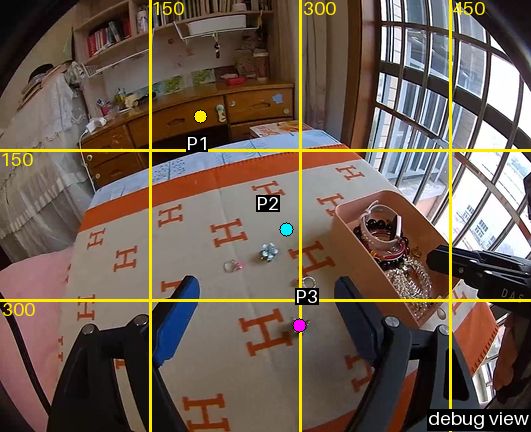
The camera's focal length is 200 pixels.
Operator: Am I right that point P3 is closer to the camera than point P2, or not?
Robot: yes
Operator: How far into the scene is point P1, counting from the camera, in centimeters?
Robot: 82.7 centimetres
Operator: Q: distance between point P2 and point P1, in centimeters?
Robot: 81.9 centimetres
